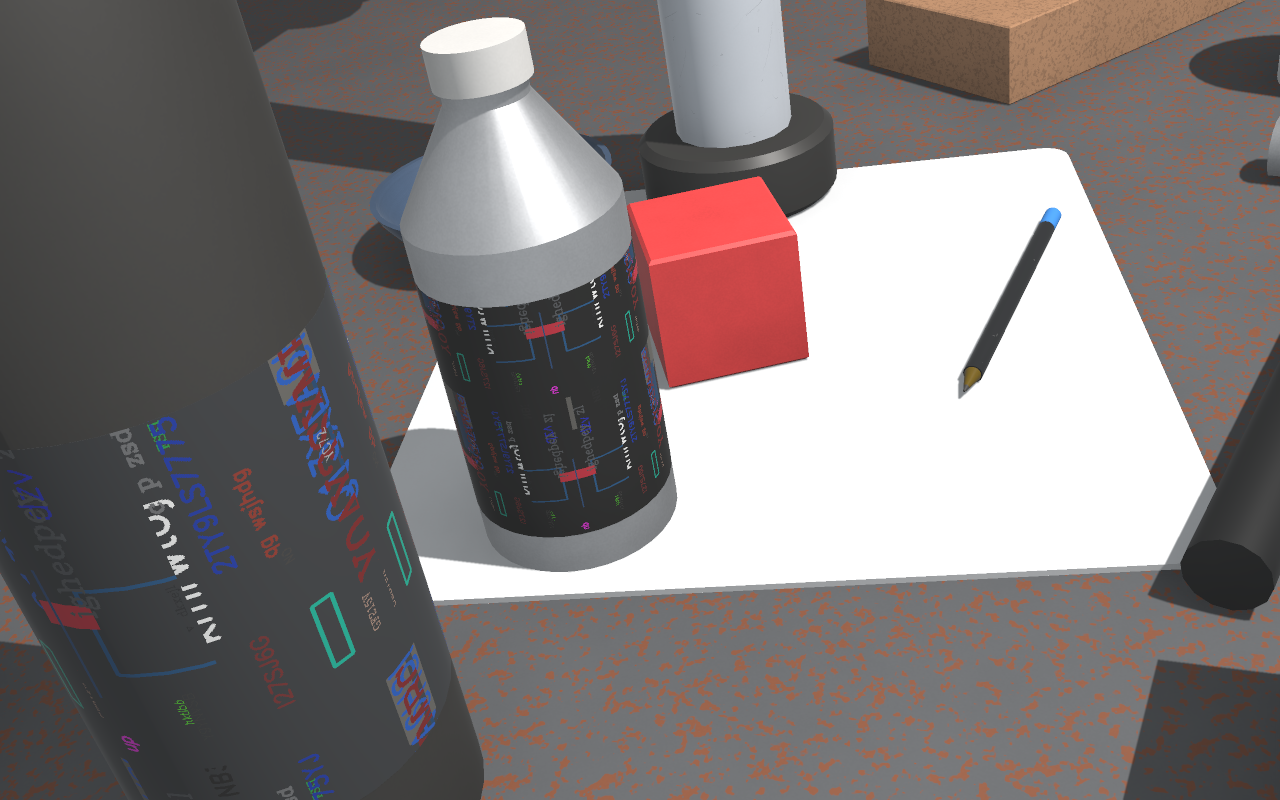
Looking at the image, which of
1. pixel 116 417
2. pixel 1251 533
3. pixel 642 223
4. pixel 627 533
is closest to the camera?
pixel 116 417

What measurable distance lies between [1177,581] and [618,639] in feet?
0.552

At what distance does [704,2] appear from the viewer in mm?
574

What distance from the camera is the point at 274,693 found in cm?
28.0

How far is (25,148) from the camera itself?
0.691ft

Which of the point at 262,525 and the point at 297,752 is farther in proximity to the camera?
the point at 297,752

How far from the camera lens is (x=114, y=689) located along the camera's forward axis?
0.275m

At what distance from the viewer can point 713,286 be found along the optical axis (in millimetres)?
484

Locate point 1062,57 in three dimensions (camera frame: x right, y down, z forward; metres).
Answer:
(0.233, -0.188, 0.703)

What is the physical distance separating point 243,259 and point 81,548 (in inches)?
2.61

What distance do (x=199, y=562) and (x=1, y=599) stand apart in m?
0.253

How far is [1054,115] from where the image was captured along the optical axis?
675 millimetres

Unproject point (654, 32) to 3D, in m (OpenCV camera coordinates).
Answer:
(0.010, -0.260, 0.902)

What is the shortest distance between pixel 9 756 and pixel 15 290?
0.763 ft

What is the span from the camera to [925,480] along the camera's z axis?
0.433 meters

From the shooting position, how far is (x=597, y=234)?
36.9 centimetres

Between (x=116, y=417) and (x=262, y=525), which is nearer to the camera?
(x=116, y=417)
